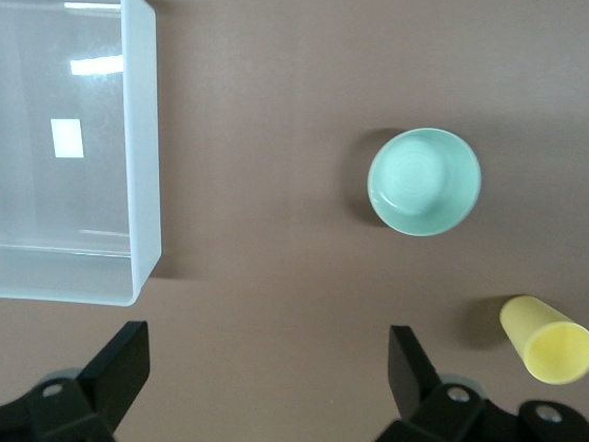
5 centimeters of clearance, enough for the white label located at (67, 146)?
Yes.
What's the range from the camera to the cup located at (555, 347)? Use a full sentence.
Seen from the camera, the cup located at (555, 347) lies at a depth of 48.1 centimeters.
